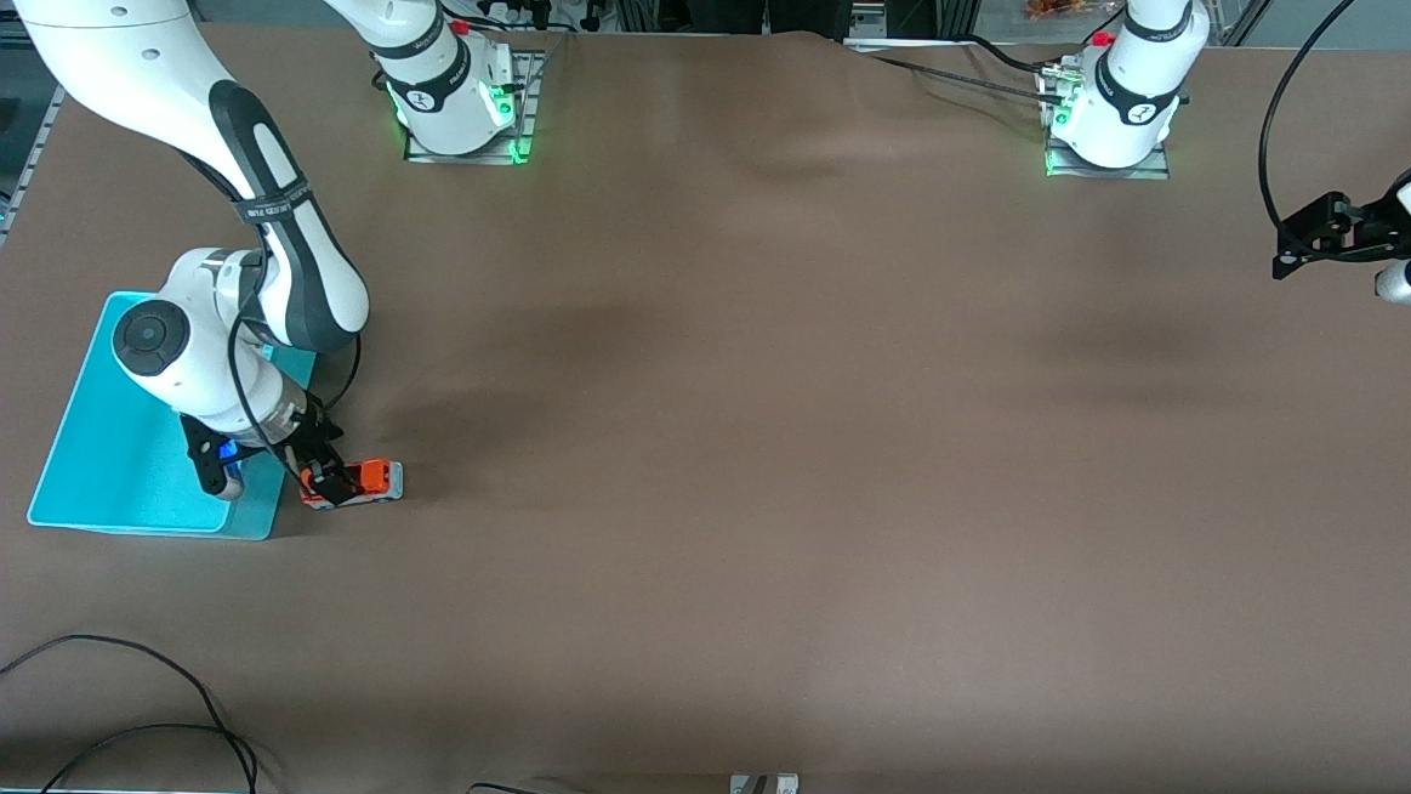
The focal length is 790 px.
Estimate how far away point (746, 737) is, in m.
0.980
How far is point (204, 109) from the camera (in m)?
0.670
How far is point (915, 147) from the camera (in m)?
1.251
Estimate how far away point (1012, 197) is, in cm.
122.5
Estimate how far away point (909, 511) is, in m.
1.070
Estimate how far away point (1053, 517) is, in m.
1.065
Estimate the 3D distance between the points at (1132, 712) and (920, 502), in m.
0.368
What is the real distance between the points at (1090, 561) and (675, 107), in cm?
93.0
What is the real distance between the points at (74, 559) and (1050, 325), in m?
1.383
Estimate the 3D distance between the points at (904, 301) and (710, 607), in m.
0.524
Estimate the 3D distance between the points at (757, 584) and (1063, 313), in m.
0.597
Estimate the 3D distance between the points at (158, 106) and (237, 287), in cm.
17.1
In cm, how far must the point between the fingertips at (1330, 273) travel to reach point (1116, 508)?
44.4
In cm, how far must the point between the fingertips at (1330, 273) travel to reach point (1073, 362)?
44.6
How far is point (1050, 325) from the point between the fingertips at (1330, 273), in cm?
46.8
